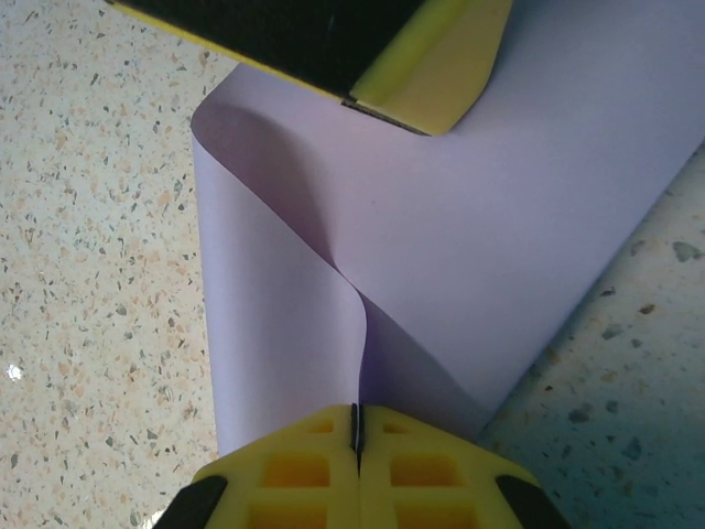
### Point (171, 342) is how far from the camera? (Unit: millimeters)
The depth is 121 millimeters.

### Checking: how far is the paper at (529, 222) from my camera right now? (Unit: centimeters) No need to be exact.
Maybe 8 centimeters.

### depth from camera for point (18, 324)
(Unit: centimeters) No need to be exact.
Estimated at 15 centimeters.

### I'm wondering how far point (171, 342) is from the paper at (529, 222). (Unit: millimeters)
Roughly 98 millimeters.

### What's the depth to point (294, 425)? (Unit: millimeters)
Close to 80 millimeters.

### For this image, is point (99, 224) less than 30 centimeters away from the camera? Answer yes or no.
Yes.

